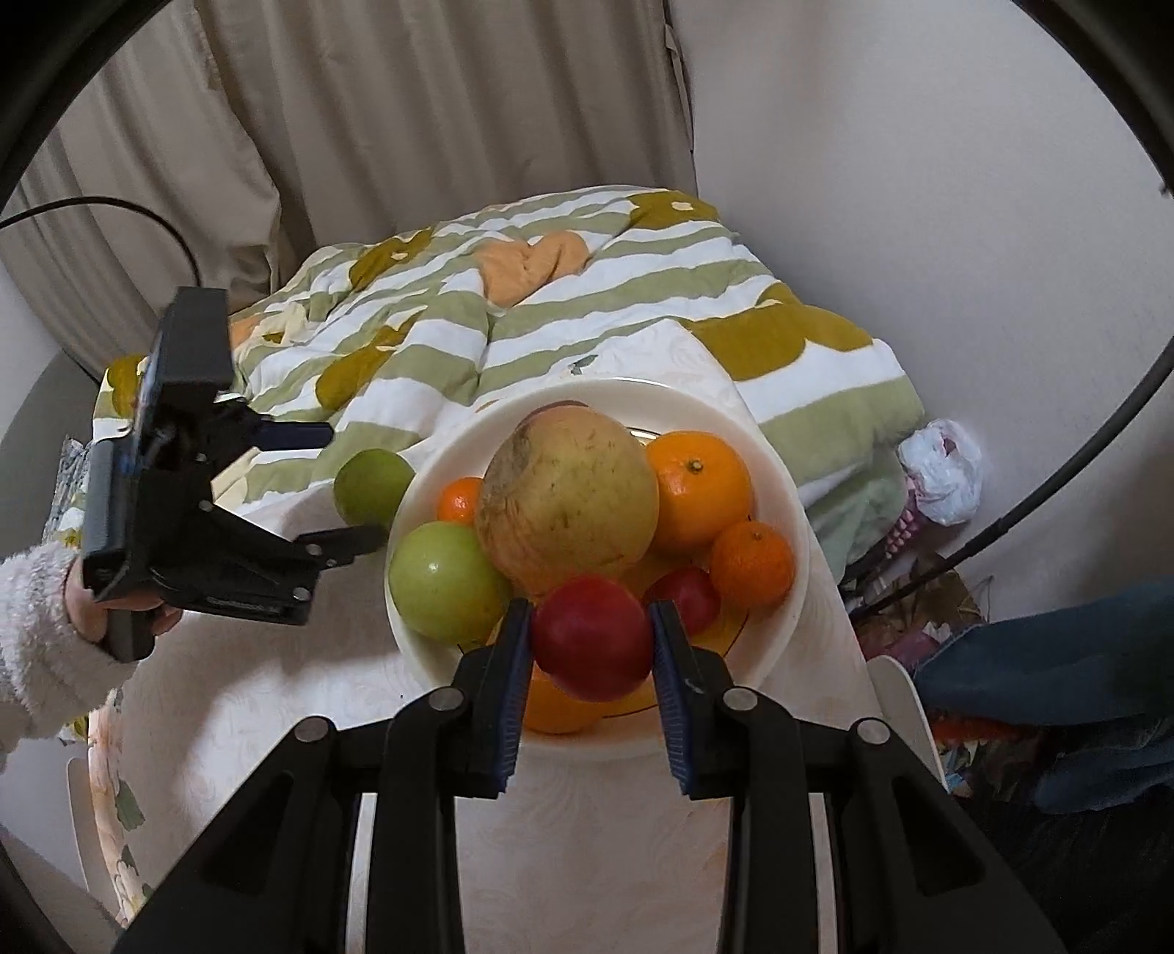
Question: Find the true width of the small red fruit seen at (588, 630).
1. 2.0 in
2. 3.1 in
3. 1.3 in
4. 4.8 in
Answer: 3

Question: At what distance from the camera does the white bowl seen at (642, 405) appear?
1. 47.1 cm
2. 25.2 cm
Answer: 2

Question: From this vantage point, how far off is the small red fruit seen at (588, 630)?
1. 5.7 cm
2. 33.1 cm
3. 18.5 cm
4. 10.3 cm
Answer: 4

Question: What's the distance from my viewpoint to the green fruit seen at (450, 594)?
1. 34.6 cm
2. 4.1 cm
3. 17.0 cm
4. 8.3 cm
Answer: 3

